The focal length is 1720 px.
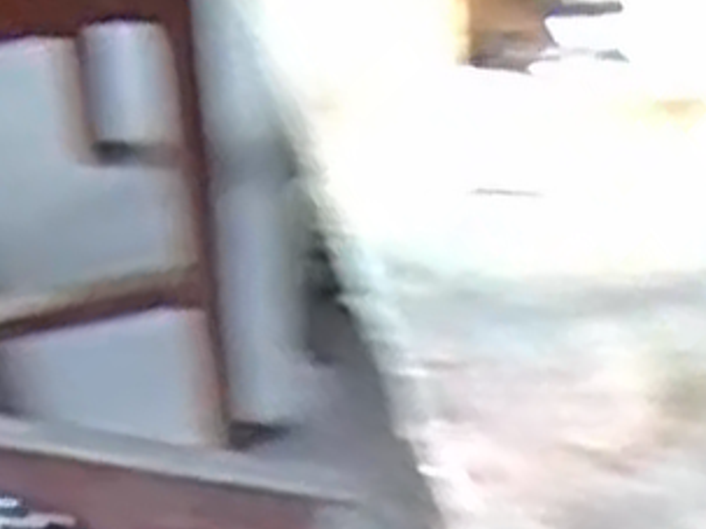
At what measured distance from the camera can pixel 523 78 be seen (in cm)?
64.3

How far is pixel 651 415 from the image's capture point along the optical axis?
56.1cm

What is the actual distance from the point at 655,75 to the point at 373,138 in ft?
0.36

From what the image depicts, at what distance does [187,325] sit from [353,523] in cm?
66.6

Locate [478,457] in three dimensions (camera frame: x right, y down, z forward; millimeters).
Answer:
(41, 63, 560)

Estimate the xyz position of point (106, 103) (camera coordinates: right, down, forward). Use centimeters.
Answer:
(-22.4, -14.6, 157.6)

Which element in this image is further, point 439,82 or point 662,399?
point 439,82

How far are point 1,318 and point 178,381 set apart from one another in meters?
0.16

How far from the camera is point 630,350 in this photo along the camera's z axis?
0.59 meters

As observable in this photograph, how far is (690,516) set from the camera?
0.53m

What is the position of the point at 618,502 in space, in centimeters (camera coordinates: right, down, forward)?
(8.3, 7.4, 53.5)

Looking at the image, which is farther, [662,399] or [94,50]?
[94,50]

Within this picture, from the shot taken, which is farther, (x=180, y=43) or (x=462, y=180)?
(x=180, y=43)

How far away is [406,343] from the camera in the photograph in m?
0.60

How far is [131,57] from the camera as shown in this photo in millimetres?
1534

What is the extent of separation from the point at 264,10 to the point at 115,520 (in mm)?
254

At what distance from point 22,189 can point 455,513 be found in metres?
1.10

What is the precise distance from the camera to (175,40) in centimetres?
108.7

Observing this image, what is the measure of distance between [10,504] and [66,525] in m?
0.02

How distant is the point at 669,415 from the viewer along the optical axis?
1.823ft

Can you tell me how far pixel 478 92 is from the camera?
2.089 ft

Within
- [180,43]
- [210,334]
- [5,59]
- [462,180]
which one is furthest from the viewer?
[5,59]

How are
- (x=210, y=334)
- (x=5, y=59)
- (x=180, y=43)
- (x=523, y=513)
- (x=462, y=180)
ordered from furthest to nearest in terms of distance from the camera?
(x=5, y=59)
(x=210, y=334)
(x=180, y=43)
(x=462, y=180)
(x=523, y=513)
